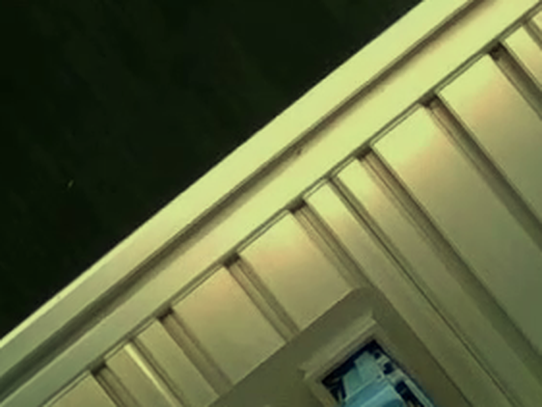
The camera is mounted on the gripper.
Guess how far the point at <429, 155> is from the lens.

By my estimate, the point at <429, 155> is 35.3 cm from the camera.

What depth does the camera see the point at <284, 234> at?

The distance from the camera to the point at <284, 234> is 35.4 cm.

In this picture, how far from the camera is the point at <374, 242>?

The estimated depth of the point at <374, 242> from the camera is 35.1 cm.

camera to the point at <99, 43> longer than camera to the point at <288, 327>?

Yes.

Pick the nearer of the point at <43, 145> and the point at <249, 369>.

Of the point at <249, 369> and the point at <43, 145>, the one nearer the lens is the point at <249, 369>.

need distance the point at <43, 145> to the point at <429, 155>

The point at <429, 155> lies at a distance from the point at <43, 145> of about 91.2 cm.

